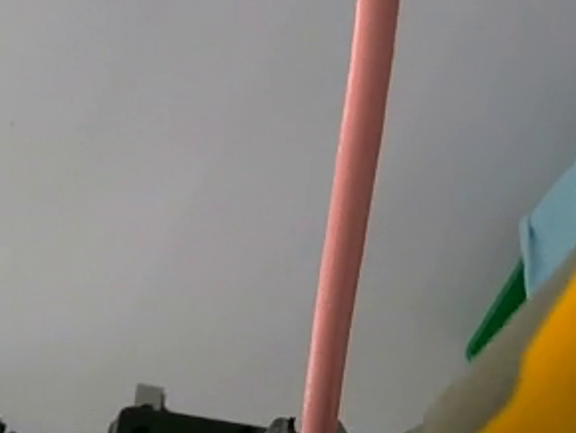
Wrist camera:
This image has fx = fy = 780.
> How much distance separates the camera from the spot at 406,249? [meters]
Estimated at 0.909 meters.
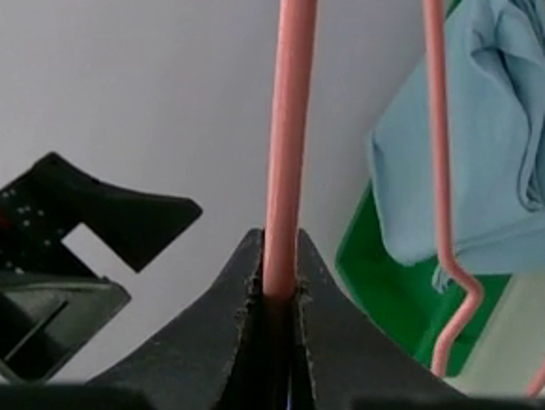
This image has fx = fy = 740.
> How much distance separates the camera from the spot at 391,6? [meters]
Estimated at 0.799 meters.
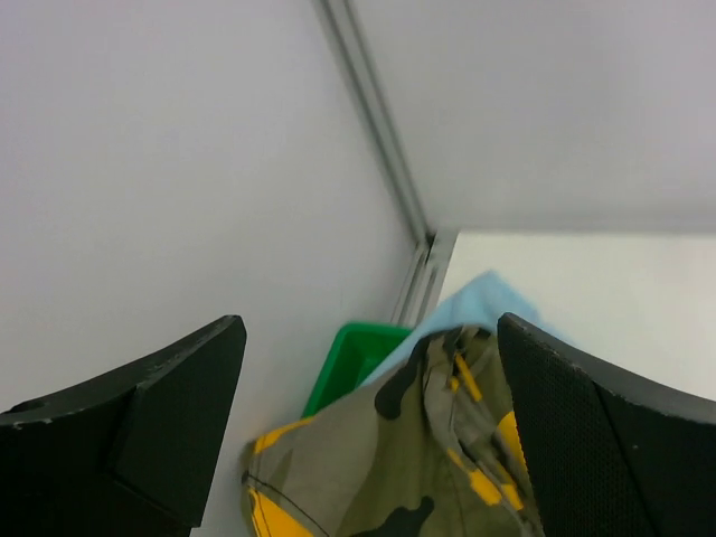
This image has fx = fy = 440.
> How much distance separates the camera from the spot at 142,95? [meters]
Estimated at 0.274 meters.
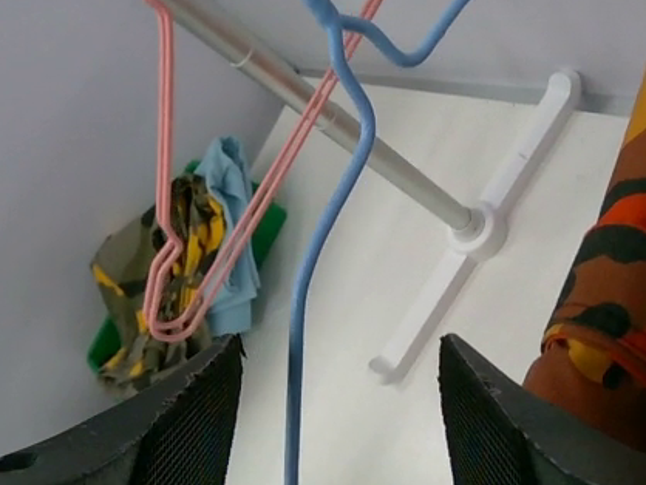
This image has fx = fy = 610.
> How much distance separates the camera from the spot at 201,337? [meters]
Estimated at 0.770 meters.
